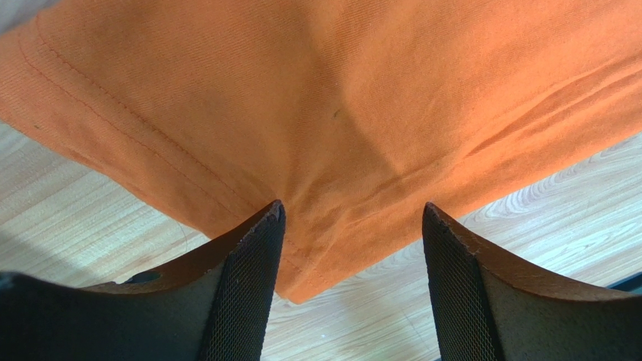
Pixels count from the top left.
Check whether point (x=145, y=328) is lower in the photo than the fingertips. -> Yes
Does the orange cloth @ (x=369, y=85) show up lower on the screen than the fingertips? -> No
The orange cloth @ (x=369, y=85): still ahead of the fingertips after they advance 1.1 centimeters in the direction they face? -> Yes
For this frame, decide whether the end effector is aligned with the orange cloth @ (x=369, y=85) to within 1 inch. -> No
